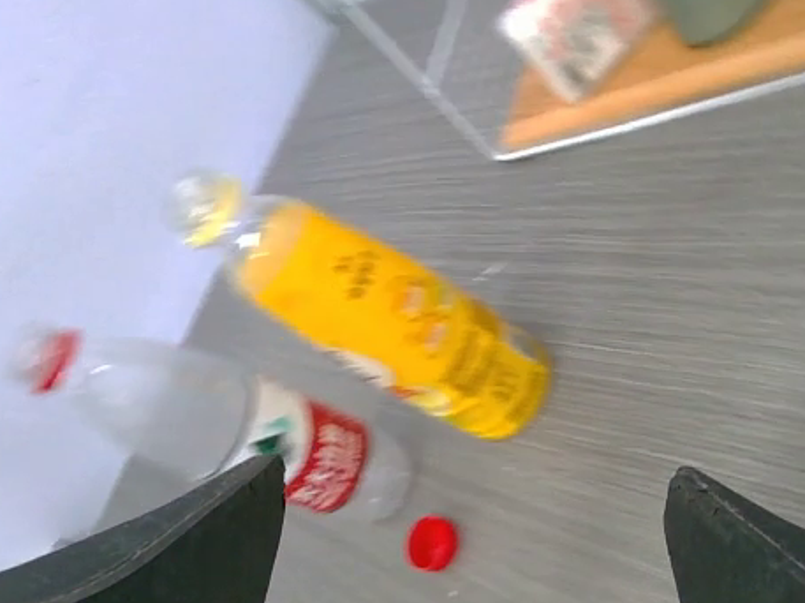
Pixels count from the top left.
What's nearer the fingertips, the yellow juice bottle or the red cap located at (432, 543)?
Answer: The yellow juice bottle.
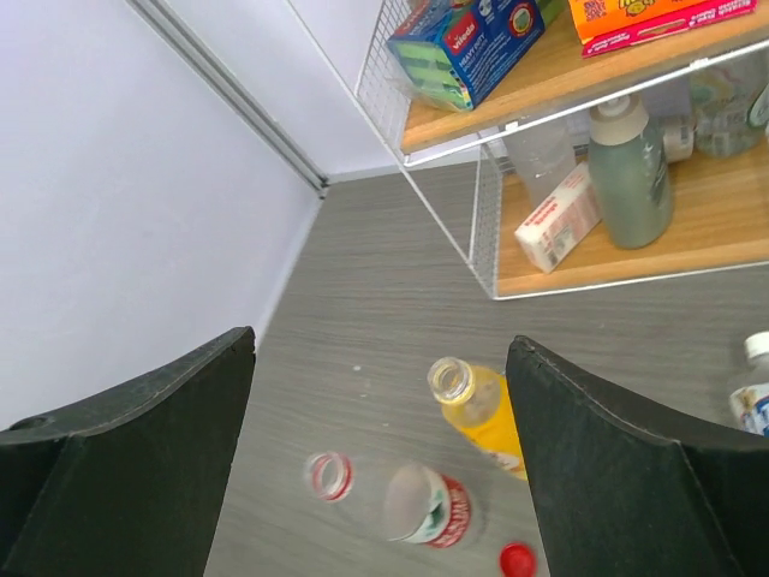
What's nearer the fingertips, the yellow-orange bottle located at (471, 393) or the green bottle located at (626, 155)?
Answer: The yellow-orange bottle.
